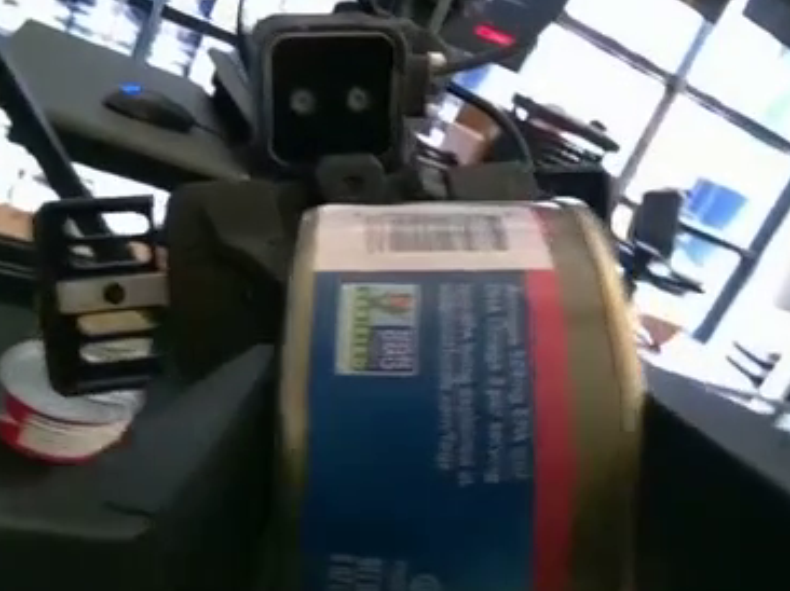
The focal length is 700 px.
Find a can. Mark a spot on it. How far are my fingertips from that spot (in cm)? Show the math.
Where the fingertips would meet: at (441, 373), depth ≈ 10.9 cm
Can: at (309, 445), depth ≈ 8.2 cm
Ahead = object depth − fingertip depth = 8.2 − 10.9 = -2.7 cm
Right of the fingertips ≈ -1.8 cm
Down from the fingertips ≈ 0.4 cm
Straight-line distance = √(ahead² + right² + down²) = √((-2.7)² + (-1.8)² + 0.4²) = 3.3 cm
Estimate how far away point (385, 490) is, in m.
0.08
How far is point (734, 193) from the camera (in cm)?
447.8
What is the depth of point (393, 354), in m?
0.09
